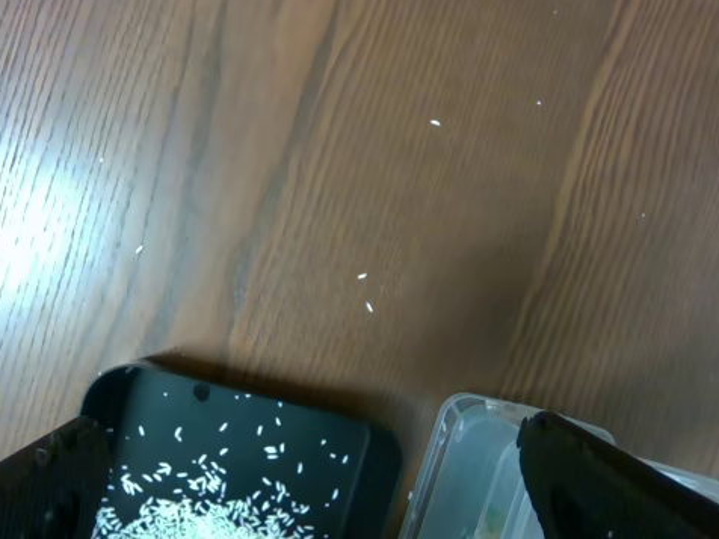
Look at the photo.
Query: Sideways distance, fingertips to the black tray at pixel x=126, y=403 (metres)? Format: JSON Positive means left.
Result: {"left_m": 0.114}
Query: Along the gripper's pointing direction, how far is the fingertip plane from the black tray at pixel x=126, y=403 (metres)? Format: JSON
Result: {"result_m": 0.164}
